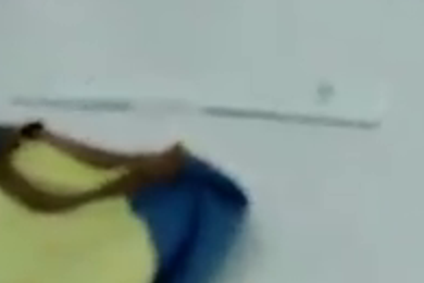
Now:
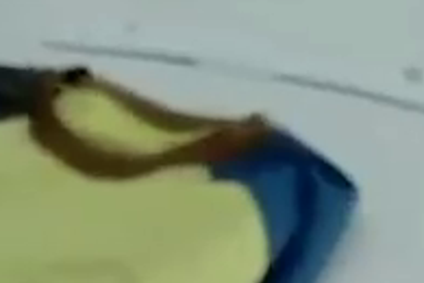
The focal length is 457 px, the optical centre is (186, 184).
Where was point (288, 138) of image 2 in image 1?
[200, 164]
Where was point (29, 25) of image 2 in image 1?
[1, 84]
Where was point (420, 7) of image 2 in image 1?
[358, 31]
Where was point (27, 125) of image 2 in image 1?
out of view
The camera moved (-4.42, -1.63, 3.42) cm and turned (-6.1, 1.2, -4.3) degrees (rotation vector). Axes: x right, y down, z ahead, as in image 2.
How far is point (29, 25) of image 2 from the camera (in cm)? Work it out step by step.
Same point in image 1: (1, 84)
Lens distortion: too large to triangulate
Estimated depth: about 36.7 cm
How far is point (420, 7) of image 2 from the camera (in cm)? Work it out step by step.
Same point in image 1: (358, 31)
Lens distortion: too large to triangulate
Estimated depth: about 36.3 cm
